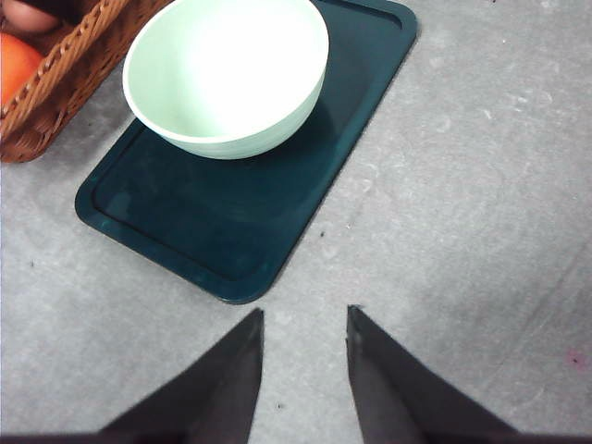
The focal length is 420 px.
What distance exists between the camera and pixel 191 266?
10.65 inches

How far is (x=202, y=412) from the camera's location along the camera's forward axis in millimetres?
72

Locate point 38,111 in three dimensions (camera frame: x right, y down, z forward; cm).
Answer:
(-19.4, -8.0, 30.7)

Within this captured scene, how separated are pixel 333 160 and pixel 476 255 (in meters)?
0.111

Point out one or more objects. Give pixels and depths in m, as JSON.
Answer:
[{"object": "dark tray", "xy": [214, 223], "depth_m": 0.286}, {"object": "pale green bowl", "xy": [224, 75], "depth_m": 0.318}]

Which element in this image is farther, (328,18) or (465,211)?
(328,18)

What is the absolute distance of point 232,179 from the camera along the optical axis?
29.9 cm

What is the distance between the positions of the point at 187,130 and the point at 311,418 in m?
0.202

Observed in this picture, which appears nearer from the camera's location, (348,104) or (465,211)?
(465,211)

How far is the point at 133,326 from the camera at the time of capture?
26.7 centimetres

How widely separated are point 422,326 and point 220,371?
183mm

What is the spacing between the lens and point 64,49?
11.39 inches

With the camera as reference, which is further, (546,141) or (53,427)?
(546,141)

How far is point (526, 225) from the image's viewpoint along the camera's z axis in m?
0.261

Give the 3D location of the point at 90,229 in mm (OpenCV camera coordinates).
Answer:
(-153, 6, 301)

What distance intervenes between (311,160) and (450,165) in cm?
9.5

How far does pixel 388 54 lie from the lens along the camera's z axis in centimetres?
32.2

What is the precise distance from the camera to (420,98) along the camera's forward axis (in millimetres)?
309
